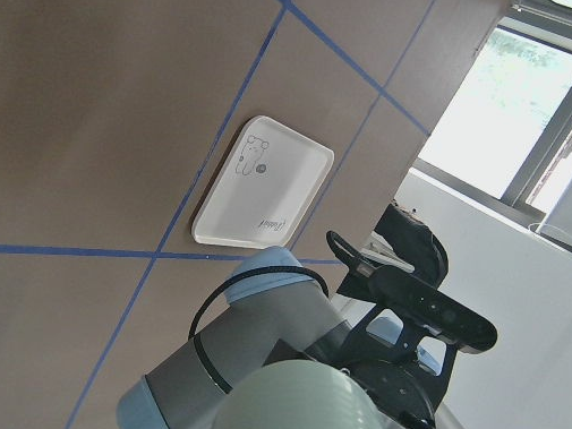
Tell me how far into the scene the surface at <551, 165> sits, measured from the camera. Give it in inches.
about 99.1 inches

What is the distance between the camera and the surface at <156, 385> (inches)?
about 19.5 inches

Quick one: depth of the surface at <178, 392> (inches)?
about 18.9 inches

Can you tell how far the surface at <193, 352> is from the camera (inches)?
about 19.6 inches

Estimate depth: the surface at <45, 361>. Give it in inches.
about 27.6 inches

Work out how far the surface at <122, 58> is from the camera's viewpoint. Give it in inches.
about 21.5 inches

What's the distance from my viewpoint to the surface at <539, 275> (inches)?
about 88.1 inches

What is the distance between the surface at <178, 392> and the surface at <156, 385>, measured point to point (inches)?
about 1.1 inches

